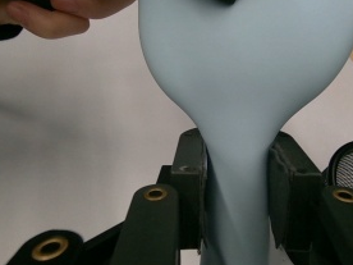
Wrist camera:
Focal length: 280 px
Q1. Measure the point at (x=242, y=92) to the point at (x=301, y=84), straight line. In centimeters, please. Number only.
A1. 1.6

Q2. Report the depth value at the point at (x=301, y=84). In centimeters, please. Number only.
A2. 7.2

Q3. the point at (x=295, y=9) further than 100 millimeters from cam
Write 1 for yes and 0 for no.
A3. 0

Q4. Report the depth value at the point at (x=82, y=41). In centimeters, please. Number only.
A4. 37.6

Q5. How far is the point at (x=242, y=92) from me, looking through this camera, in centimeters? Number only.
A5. 7.3

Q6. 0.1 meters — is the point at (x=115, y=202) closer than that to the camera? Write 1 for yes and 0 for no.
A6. 0

